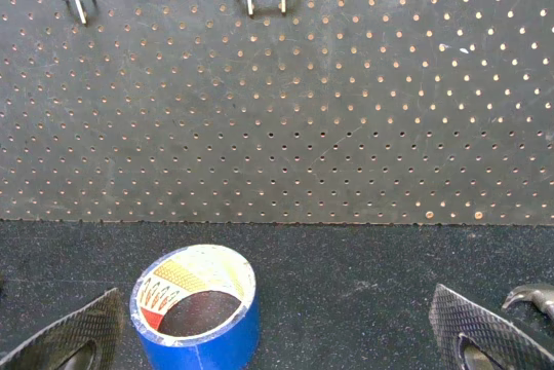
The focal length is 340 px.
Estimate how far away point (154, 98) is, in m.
0.330
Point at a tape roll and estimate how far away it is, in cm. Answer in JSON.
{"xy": [193, 296], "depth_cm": 29.5}
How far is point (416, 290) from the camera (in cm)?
29.1
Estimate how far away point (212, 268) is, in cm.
28.4
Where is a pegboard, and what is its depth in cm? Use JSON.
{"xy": [344, 111], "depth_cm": 32.0}
